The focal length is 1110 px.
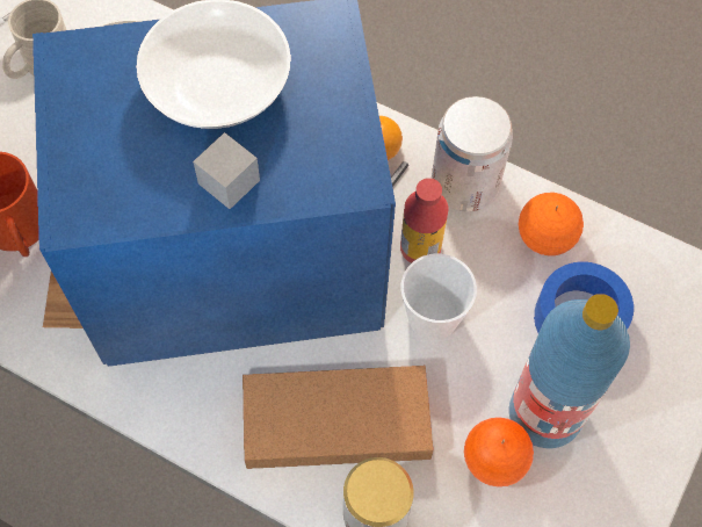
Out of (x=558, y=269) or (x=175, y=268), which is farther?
(x=558, y=269)

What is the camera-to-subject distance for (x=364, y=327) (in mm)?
1350

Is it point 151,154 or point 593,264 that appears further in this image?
point 593,264

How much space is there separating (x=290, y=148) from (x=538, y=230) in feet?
1.27

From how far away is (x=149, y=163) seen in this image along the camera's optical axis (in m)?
1.10

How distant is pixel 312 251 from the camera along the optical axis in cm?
113.9

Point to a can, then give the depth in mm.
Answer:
[377,502], 1164 mm

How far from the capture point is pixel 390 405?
4.210 feet

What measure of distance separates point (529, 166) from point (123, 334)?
113.3 centimetres

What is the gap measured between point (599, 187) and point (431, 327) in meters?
0.96

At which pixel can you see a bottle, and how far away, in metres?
(424, 221), 1.303 metres

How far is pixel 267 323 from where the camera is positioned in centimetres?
129.2

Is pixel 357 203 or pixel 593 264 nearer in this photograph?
pixel 357 203

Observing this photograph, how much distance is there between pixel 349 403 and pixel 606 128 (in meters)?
1.15

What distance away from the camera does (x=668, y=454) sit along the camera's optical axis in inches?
51.26

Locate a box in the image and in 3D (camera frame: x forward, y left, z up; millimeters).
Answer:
(335, 417), at (1277, 17, -176)

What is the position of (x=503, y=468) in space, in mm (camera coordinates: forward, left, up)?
(1228, -167, -225)

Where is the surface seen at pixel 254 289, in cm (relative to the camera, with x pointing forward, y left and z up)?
(120.2, 10.4, -2.8)

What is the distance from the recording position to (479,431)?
124.8 centimetres

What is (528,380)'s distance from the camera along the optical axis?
1.19 m
